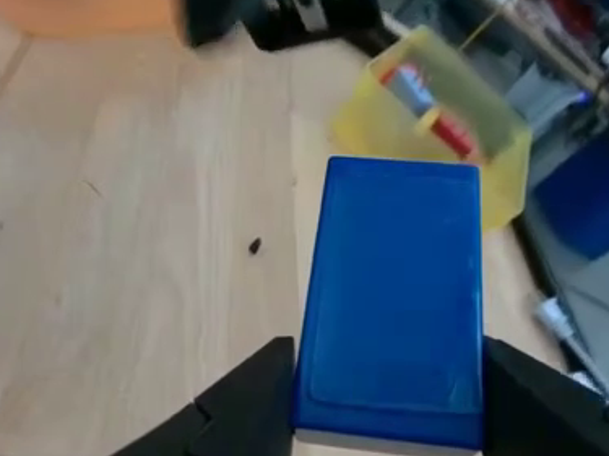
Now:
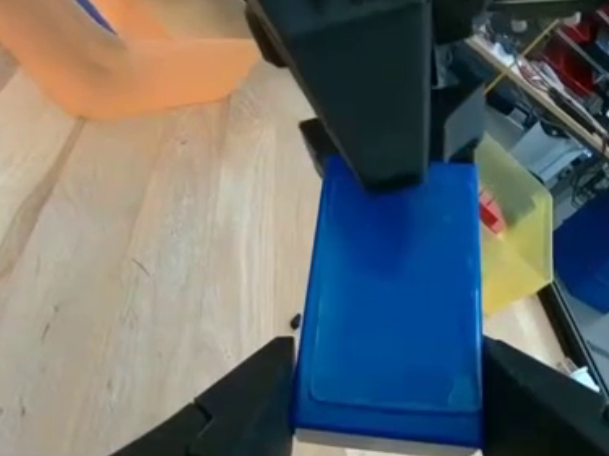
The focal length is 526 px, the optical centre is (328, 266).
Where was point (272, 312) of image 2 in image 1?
[231, 236]
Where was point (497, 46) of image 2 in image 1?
out of view
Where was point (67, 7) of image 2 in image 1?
out of view
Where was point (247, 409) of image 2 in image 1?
on the gripper
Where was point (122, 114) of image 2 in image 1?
[74, 32]
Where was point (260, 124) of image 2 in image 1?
[226, 50]
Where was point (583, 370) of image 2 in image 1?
[553, 302]
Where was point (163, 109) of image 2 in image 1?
[120, 29]
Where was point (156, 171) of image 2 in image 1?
[111, 92]
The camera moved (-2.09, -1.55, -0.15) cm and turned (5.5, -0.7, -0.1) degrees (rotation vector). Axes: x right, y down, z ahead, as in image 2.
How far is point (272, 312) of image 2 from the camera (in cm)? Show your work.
Match in image 1: (231, 236)
Lens distortion: small
Corrected for the turn = (231, 236) rotated by (-5.5, 0.7, 0.1) degrees = (238, 286)
Disparity in x = 238 - 272 = -34 px
Pixels from centre = 238 - 328 = -90 px
Depth = (focal length * move right - pixels from centre * move ahead) / disparity = (526 * (-2.09) - (-90) * (-0.15)) / (-34) = (-1099.34 - 13.5) / (-34) = -1112.84 / (-34) = 32.7 cm
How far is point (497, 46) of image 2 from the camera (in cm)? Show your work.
Match in image 1: out of view, so can't triangulate
Depth by eye: about 229.6 cm
